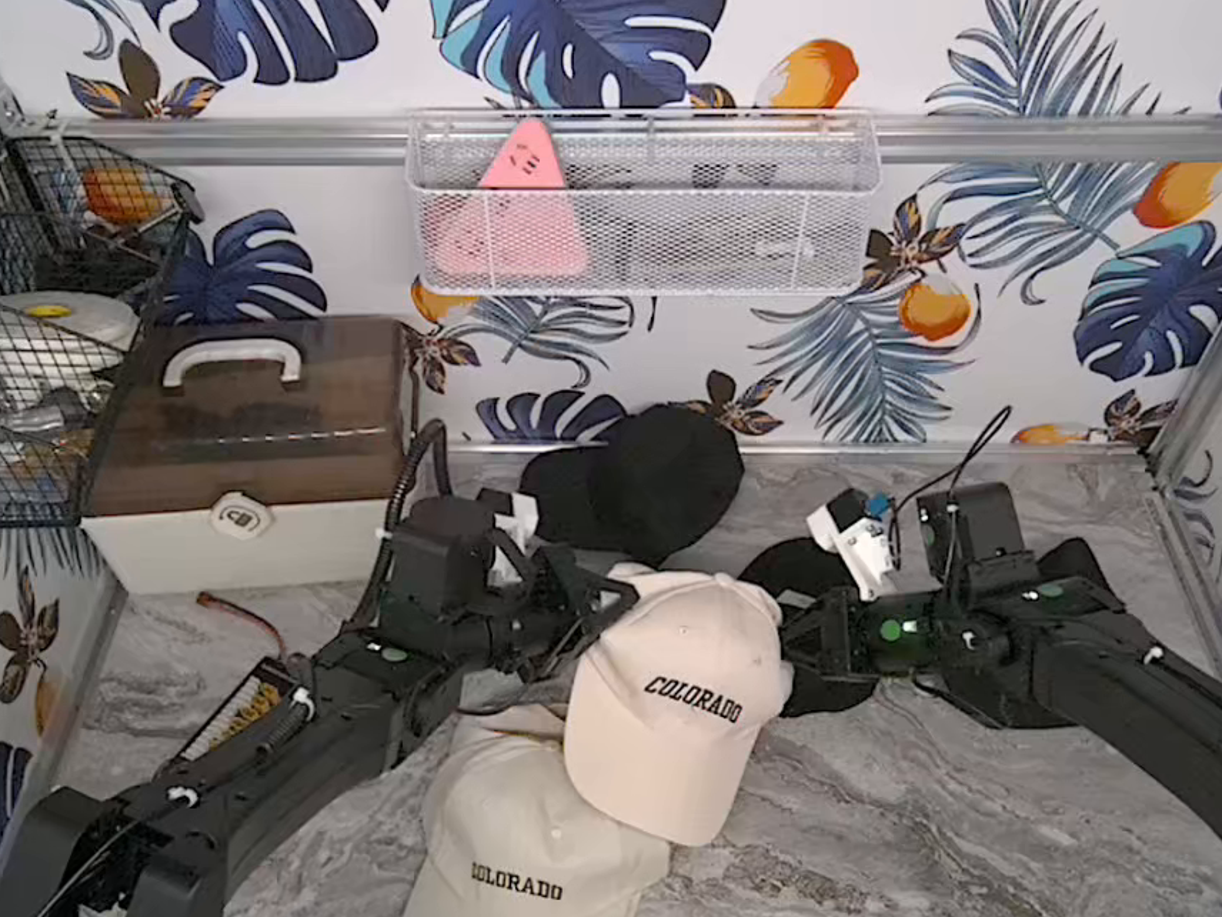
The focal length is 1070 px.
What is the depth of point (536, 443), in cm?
126.7
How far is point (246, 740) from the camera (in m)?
0.556
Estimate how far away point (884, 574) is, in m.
0.820
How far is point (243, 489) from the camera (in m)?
0.978
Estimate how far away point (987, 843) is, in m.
0.944
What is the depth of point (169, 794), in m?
0.503
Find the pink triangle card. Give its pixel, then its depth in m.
(518, 223), 0.905 m
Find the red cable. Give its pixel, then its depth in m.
(204, 599), 1.105 m
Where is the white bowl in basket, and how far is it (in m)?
(63, 353), 0.818 m
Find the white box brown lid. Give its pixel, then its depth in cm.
(227, 439), 112.6 cm
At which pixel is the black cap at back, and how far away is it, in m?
(641, 489), 1.126 m
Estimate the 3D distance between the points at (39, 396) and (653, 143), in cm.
55.5
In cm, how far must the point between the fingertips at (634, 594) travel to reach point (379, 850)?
32.8
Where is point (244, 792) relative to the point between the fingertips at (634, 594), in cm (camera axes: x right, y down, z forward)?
-19.9, 8.9, -33.3
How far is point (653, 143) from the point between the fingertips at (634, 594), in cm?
40.1
